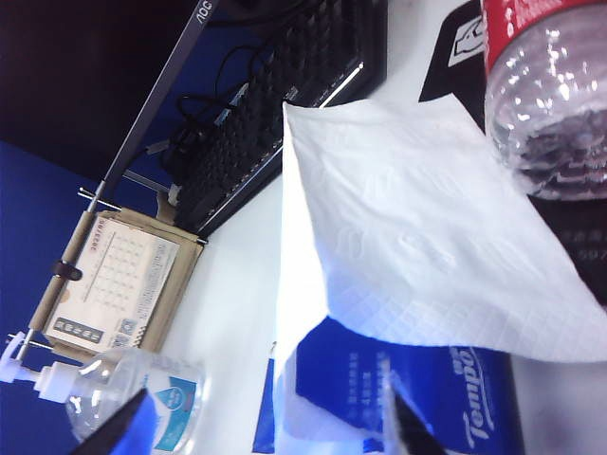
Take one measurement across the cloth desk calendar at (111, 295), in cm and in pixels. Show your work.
Physical size ≈ 19.6 cm
Edge pixels: (84, 360), (145, 216)
Size in pixels = √((145 - 84)² + (360 - 216)²) = 156 px
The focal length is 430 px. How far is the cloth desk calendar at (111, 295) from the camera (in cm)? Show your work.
Depth = focal length × physical size / size in pixels = 430 × 19.6 / 156 = 54.0 cm
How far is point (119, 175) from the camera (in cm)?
60.1
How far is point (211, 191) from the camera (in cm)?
53.8
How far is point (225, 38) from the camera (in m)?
0.60
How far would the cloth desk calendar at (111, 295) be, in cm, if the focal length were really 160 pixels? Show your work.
Depth = focal length × physical size / size in pixels = 160 × 19.6 / 156 = 20.1 cm
